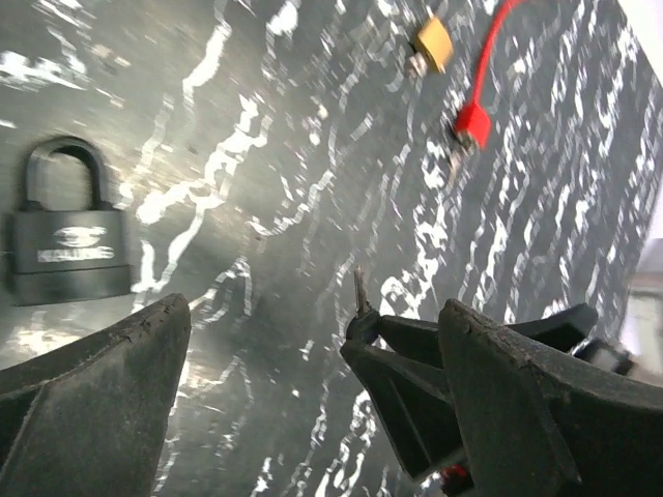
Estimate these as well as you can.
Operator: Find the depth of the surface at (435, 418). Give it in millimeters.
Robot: 217 mm
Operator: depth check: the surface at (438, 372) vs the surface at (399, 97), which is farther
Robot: the surface at (399, 97)
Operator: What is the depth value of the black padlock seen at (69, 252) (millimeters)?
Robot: 223 mm
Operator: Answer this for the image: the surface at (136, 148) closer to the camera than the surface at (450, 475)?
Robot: nope
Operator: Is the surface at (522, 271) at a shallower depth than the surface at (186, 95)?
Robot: nope
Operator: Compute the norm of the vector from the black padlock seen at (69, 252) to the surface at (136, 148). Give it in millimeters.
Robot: 75 mm
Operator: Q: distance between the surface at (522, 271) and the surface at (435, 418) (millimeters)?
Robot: 364 mm
